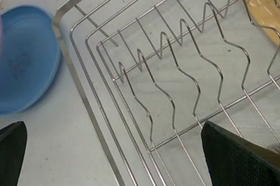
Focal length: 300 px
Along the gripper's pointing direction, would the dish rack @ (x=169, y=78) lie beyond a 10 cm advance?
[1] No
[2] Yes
2

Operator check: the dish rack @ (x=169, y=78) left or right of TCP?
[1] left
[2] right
2

